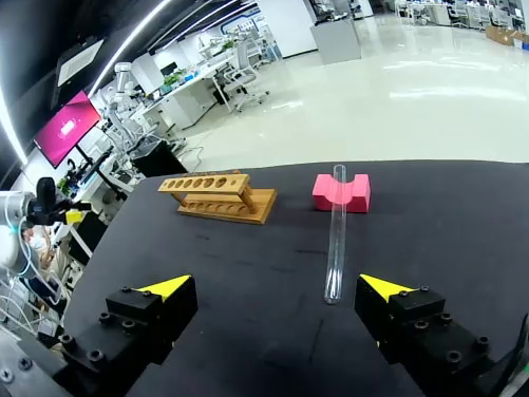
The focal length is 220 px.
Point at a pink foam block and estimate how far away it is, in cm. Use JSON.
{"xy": [355, 197], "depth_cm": 29.5}
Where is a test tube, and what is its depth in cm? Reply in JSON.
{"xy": [339, 212], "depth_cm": 30.5}
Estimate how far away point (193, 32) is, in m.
4.986
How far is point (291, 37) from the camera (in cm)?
395.7
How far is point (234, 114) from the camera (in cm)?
305.3
